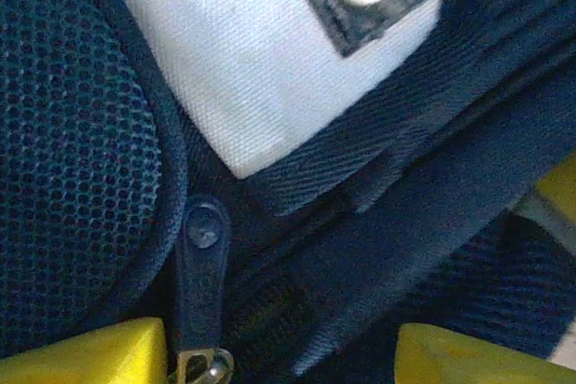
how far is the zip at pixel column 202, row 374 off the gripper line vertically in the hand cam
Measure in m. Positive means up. -0.008
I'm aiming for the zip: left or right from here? left
